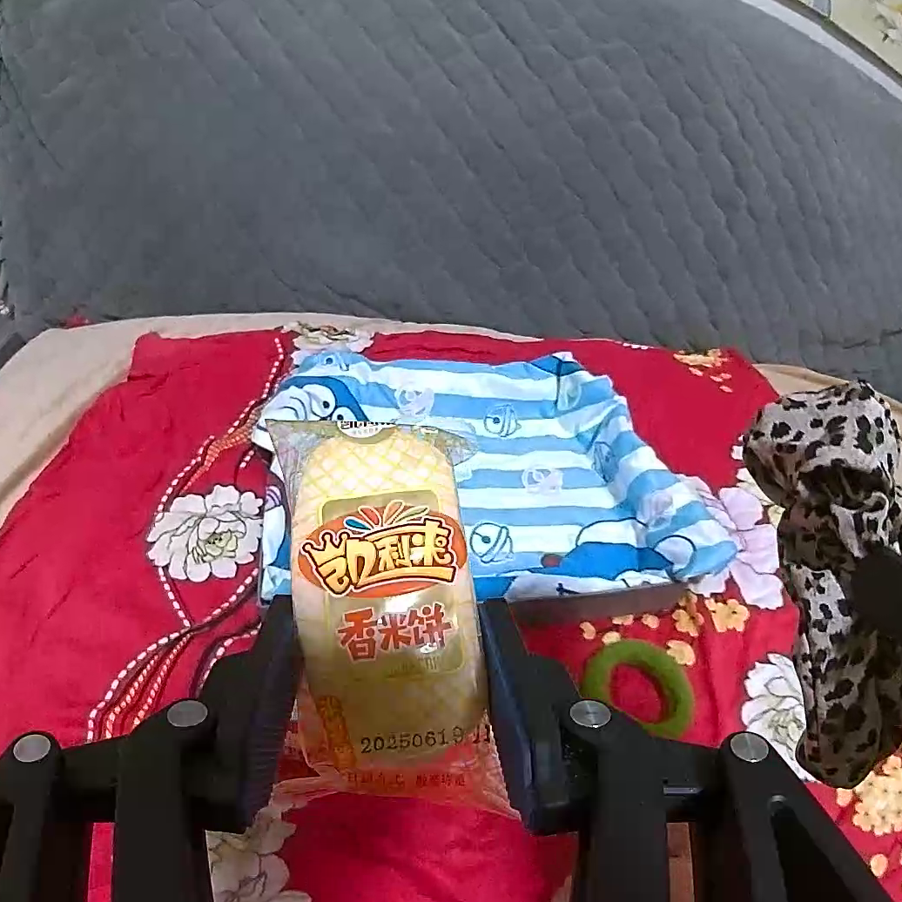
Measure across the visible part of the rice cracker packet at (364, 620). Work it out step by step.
Actual span ≈ 3.8 cm
Edges: (297, 628), (476, 608)
Span in pixels = √((476 − 297)² + (628 − 608)²) = 180 px
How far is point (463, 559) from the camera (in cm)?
11.6
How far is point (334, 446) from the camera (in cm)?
13.0
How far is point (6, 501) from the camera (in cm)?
38.8
